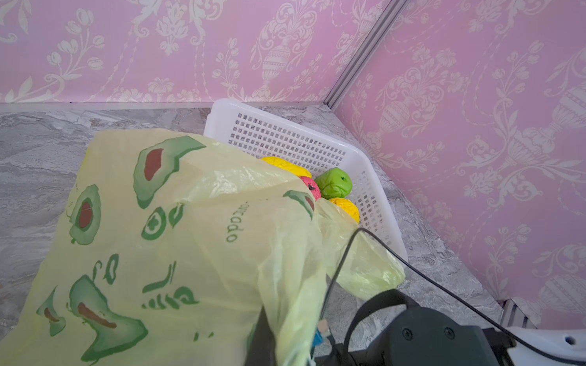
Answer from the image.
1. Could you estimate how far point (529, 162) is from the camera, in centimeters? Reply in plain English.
Point (529, 162) is at a depth of 65 centimeters.
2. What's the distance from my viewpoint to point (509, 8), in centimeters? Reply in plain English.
Point (509, 8) sits 61 centimeters from the camera.
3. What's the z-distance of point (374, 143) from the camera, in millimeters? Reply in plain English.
Point (374, 143) has a depth from the camera of 896 millimeters.
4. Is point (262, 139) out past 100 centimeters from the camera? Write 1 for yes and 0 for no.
0
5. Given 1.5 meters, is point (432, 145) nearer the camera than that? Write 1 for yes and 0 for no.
1
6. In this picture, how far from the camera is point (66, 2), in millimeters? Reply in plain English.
Looking through the camera, point (66, 2) is about 341 millimeters away.
